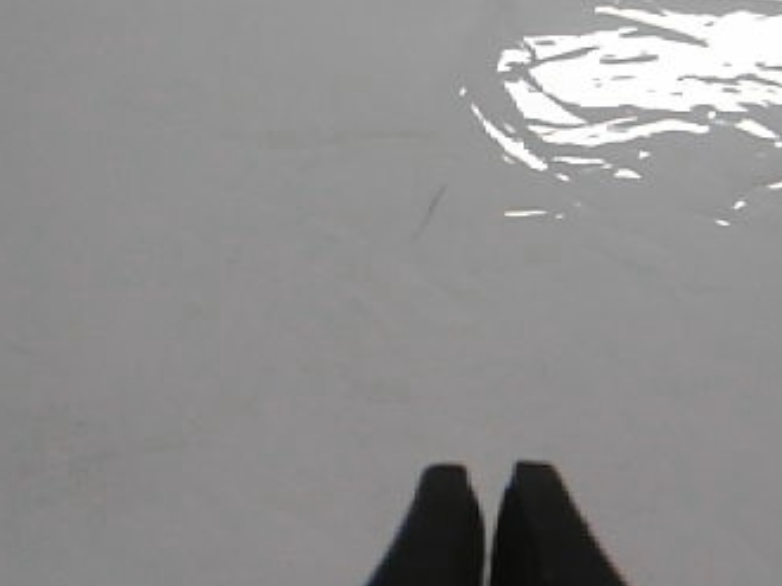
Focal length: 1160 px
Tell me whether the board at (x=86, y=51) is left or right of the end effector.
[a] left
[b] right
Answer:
[a]
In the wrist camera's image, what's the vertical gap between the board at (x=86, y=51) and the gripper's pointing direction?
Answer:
0.4 centimeters up
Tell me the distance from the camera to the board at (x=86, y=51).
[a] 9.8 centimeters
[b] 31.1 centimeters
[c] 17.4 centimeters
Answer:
[b]
